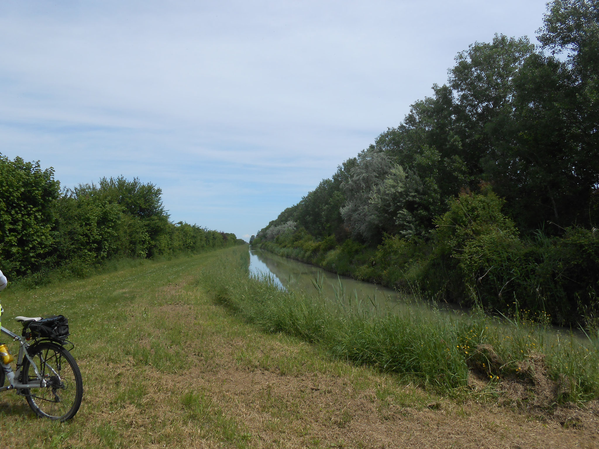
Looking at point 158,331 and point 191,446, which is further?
point 158,331

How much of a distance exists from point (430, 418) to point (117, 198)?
28.1 metres

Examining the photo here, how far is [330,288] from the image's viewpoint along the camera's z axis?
729 inches

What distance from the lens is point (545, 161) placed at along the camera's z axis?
49.2 feet

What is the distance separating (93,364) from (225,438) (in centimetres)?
291

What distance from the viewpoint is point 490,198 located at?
15289 mm

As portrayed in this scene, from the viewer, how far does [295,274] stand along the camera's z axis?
28.9m

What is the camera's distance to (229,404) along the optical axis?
14.9 feet

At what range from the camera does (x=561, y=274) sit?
1055cm

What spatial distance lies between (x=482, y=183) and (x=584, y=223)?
4.87 m

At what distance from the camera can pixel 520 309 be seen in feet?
37.3

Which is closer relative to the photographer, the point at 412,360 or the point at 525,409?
the point at 525,409

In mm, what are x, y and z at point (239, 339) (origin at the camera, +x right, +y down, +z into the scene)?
(-1213, 2327, 7492)

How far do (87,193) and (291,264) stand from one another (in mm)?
22999

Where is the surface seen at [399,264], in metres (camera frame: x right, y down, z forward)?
(5.51, 2.23, 20.33)

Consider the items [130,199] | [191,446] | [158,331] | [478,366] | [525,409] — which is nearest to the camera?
[191,446]

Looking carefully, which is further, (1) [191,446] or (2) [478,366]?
(2) [478,366]

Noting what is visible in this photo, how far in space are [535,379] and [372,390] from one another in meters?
2.04

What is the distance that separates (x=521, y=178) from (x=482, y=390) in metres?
15.5

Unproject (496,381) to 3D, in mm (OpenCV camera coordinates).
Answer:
(2638, 2109, 4957)

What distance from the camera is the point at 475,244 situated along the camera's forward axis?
13.3 meters

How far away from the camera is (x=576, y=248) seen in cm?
1045

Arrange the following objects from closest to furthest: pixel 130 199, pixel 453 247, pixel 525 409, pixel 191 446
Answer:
pixel 191 446
pixel 525 409
pixel 453 247
pixel 130 199
